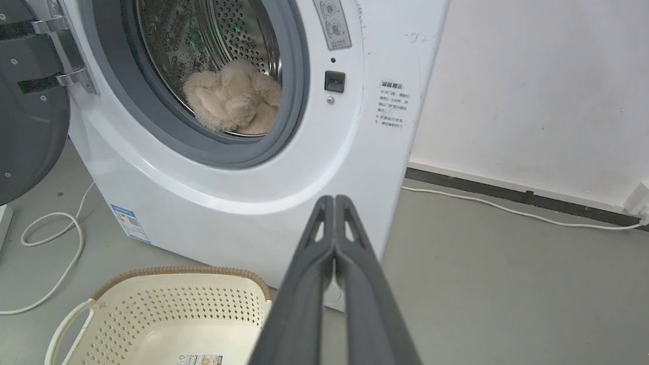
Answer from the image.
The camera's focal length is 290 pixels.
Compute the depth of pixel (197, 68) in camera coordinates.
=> 21.7 inches
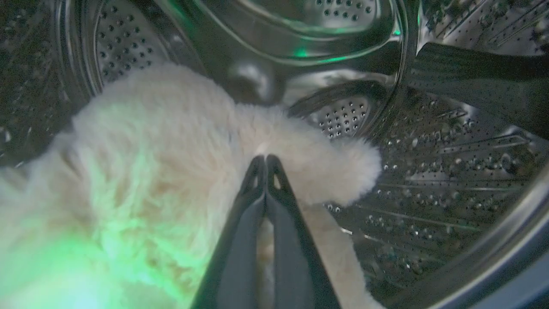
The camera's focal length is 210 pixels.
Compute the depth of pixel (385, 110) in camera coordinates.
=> 14.8 inches
